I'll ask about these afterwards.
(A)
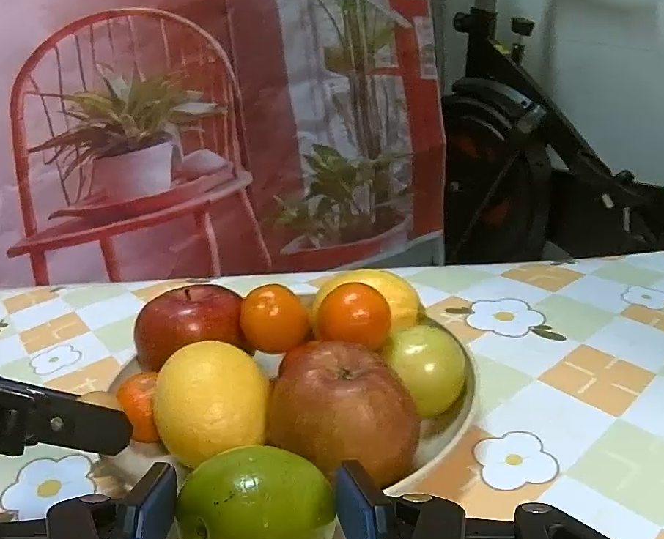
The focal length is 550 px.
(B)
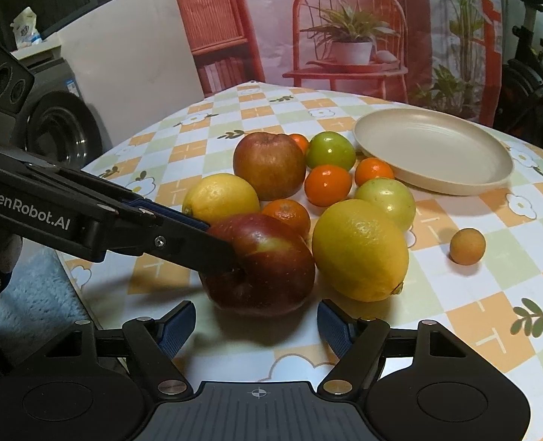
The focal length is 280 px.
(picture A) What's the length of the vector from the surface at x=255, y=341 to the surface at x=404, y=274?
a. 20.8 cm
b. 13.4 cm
a. 20.8 cm
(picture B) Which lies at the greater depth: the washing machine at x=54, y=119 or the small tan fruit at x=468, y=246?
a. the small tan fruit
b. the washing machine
b. the washing machine
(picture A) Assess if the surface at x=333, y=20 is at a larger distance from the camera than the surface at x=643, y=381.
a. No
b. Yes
b. Yes
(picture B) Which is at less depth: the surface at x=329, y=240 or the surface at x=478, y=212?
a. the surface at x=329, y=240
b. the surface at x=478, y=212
a. the surface at x=329, y=240
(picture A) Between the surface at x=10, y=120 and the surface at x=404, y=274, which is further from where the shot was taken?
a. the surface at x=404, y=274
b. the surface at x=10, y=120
b. the surface at x=10, y=120
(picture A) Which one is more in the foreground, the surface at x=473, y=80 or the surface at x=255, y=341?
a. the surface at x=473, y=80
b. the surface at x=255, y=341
b. the surface at x=255, y=341
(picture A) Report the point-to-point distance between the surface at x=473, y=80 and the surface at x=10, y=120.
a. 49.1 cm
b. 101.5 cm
b. 101.5 cm
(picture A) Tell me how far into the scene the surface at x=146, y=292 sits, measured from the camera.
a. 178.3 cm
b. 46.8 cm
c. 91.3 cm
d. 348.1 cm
b. 46.8 cm
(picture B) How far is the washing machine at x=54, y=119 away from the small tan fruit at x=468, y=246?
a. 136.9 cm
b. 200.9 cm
a. 136.9 cm
